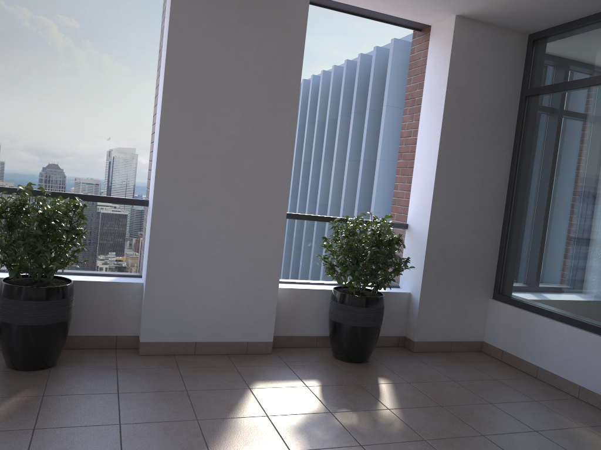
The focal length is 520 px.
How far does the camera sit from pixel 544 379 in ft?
13.6

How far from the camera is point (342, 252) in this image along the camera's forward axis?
3980mm

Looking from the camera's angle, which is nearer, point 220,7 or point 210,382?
point 210,382

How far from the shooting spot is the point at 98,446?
2.46 metres

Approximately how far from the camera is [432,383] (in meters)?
3.82

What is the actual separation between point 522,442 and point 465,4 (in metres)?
3.19

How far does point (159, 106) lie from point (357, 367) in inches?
95.6

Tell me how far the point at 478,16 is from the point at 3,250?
12.9 ft

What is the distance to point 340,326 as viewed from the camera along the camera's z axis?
13.2 feet

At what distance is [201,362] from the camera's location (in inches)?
147

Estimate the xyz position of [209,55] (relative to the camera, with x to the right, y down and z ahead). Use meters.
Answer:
(-0.64, -1.20, 3.69)

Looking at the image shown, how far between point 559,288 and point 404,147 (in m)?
1.82

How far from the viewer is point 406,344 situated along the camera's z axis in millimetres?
4653

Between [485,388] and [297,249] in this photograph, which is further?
[297,249]

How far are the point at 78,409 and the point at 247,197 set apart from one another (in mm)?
1801

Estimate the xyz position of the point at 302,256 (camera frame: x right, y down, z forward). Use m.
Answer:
(0.02, 0.27, 4.47)

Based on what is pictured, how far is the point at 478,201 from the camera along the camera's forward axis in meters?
4.63

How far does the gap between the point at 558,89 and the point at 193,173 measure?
3028 millimetres

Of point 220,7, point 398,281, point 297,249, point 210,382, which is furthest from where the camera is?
point 398,281

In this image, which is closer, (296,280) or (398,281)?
(296,280)

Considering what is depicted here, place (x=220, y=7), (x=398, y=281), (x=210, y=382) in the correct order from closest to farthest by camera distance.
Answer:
(x=210, y=382) → (x=220, y=7) → (x=398, y=281)

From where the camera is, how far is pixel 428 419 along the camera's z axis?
10.4 feet

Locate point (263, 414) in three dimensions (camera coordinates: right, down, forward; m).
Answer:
(-0.21, 1.09, 3.00)
